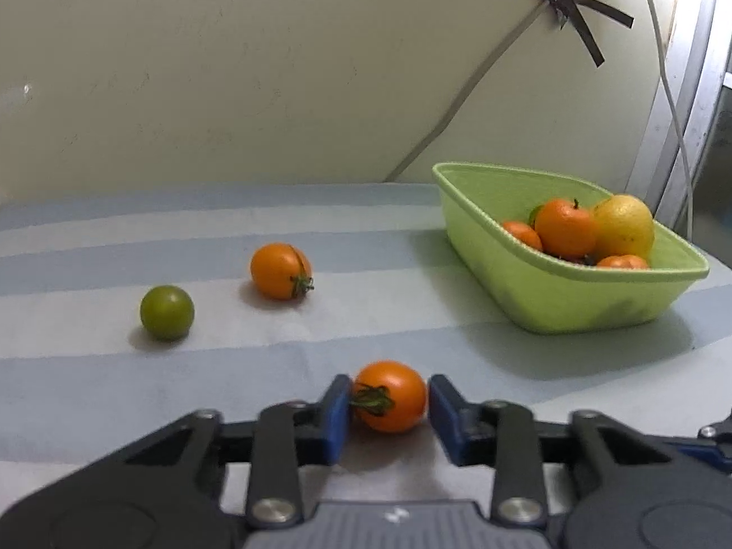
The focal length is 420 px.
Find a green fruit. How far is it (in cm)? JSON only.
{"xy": [166, 309], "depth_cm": 16.9}
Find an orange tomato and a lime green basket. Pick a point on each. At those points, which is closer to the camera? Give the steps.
Orange tomato: at (387, 400), depth ~ 13.9 cm
Lime green basket: at (546, 294), depth ~ 20.3 cm
Compare the depths: 13.9 < 20.3
Closer: orange tomato
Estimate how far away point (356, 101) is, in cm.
37.9
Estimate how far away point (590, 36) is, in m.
0.419
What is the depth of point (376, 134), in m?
0.407
